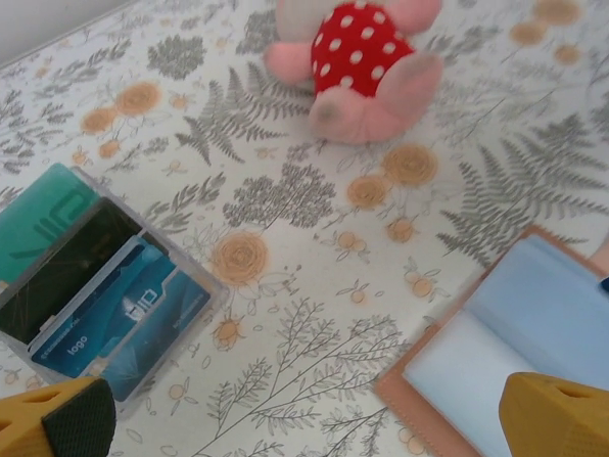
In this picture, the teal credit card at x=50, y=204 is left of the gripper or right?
left
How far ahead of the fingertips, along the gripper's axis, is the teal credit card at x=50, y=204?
approximately 6.5 inches
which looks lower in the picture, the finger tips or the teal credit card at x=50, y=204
the finger tips
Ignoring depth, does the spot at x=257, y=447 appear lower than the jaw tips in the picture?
yes
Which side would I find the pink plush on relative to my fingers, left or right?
right
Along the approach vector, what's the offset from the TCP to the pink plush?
approximately 8.8 inches
